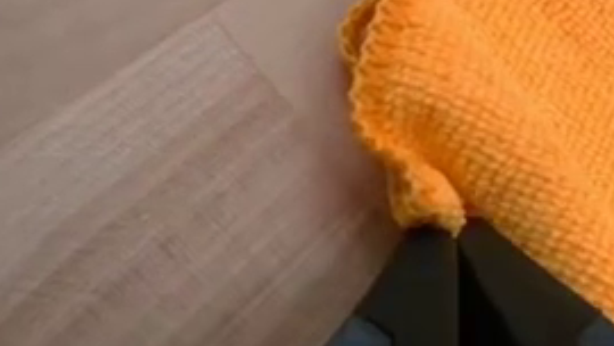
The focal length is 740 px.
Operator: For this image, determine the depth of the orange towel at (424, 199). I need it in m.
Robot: 0.100m
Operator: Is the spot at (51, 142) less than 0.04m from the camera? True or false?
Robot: false
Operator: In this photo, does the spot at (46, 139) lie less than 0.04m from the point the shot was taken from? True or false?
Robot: false
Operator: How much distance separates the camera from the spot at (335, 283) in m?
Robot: 0.100m
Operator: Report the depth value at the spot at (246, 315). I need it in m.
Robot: 0.094m
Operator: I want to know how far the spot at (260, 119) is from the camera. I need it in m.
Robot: 0.104m
